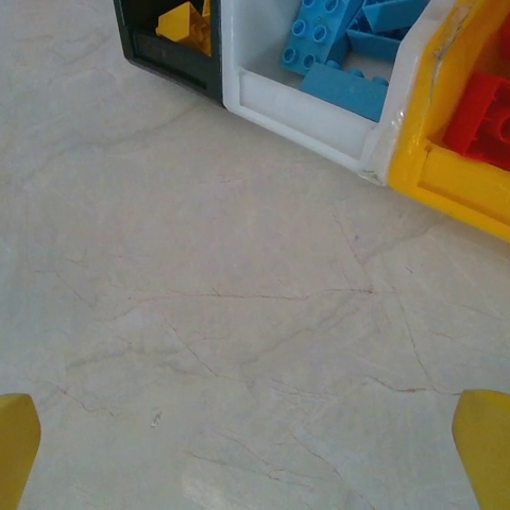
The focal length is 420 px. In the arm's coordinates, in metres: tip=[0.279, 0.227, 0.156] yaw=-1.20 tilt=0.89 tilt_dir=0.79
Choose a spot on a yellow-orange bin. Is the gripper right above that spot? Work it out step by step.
Yellow-orange bin: pixel (478, 197)
Spot straight below the gripper: (368, 403)
Offset right in the image ≈ 0.064 m
Offset up in the image ≈ 0.084 m
Image right, in the arm's axes = (cos(yaw), sin(yaw)) = (cos(-1.20), sin(-1.20)) = (0.362, -0.932)
Image up, in the arm's axes = (-sin(yaw), cos(yaw)) = (0.932, 0.362)
Move = offset right × image right + offset up × image up = 0.064 × (0.362, -0.932) + 0.084 × (0.932, 0.362) = (0.101, -0.029) m
New position = tip + move = (0.279, 0.227) + (0.101, -0.029) = (0.380, 0.198) m
Distance to move = √(0.101² + (-0.029)²) = 0.105 m
Lined up (within 0.02 m)? 0.105 ≥ 0.02, so no
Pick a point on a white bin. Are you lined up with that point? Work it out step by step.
White bin: pixel (296, 111)
Spot straight below the gripper: (368, 403)
Offset right in the image ≈ -0.013 m
Offset up in the image ≈ 0.152 m
Image right, in the arm's axes = (cos(yaw), sin(yaw)) = (cos(-1.20), sin(-1.20)) = (0.362, -0.932)
Image up, in the arm's axes = (-sin(yaw), cos(yaw)) = (0.932, 0.362)
Move = offset right × image right + offset up × image up = -0.013 × (0.362, -0.932) + 0.152 × (0.932, 0.362) = (0.137, 0.067) m
New position = tip + move = (0.279, 0.227) + (0.137, 0.067) = (0.416, 0.294) m
Distance to move = √(0.137² + 0.067²) = 0.153 m
Lined up (within 0.02 m)? 0.153 ≥ 0.02, so no
